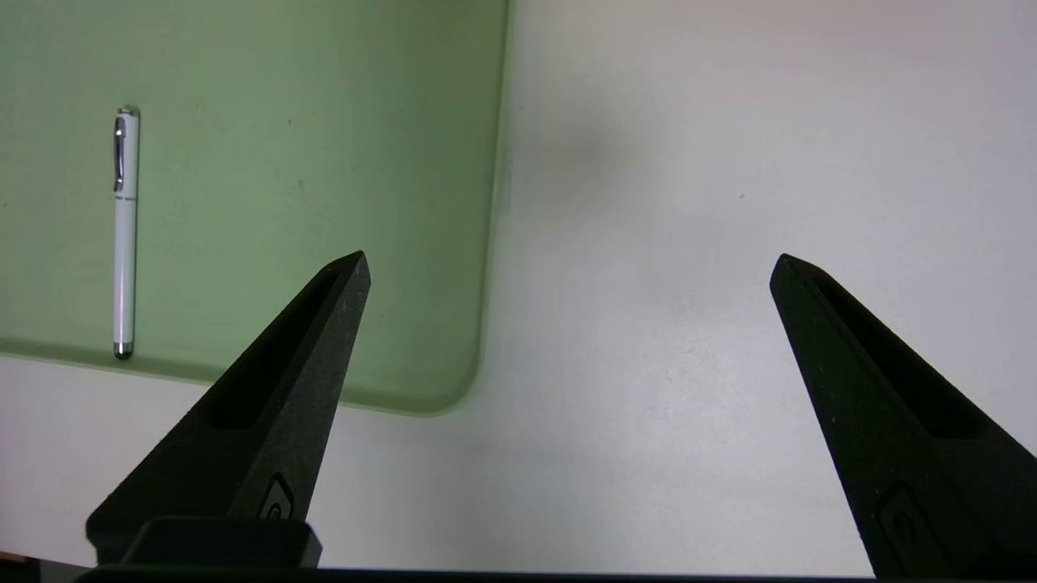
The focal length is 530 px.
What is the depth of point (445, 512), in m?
0.29
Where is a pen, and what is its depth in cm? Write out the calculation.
Location: (125, 234)
Endpoints: (121, 359), (127, 107)
Apparent size = sqrt((127 - 121)**2 + (359 - 107)**2) = 252 px
Actual size ~ 14.0 cm
Depth = focal length * actual size / apparent size = 530 * 14.0 / 252 = 29.4 cm
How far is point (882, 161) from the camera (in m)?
0.26
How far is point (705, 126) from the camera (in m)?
0.26
